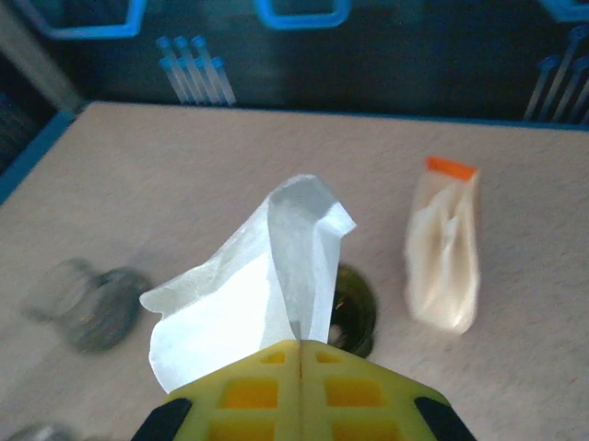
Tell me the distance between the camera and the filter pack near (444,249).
34.3 centimeters
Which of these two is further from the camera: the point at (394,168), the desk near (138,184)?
the desk near (138,184)
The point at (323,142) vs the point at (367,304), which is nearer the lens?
the point at (367,304)
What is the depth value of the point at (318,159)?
57.0 centimeters
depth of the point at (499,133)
52.4 centimeters
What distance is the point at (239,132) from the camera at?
64.7 centimeters
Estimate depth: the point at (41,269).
56.5 centimeters
